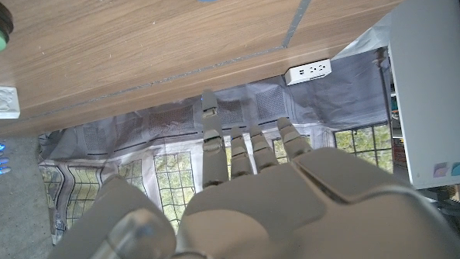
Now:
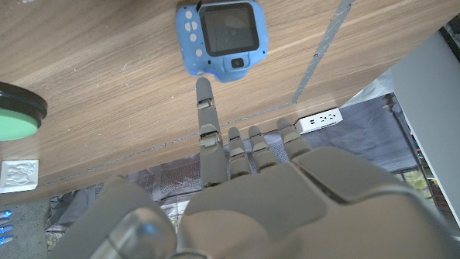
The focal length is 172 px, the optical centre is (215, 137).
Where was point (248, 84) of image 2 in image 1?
[236, 16]
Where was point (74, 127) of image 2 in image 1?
[49, 50]
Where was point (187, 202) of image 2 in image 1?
[175, 144]
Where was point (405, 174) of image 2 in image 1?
[375, 128]
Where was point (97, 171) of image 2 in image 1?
[83, 109]
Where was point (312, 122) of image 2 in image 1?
[301, 72]
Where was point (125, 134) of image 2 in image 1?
[106, 66]
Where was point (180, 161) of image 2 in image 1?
[168, 105]
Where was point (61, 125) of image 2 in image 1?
[33, 46]
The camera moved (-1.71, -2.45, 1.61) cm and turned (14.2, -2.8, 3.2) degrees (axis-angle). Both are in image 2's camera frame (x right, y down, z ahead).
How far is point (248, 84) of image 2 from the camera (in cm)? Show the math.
In image 1: (236, 16)
Lens distortion: small, but non-square pixels can throw off triangulation
Estimated depth ≈ 30.6 cm
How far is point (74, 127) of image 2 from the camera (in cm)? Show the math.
In image 1: (49, 50)
Lens distortion: small, but non-square pixels can throw off triangulation
Estimated depth ≈ 30.1 cm
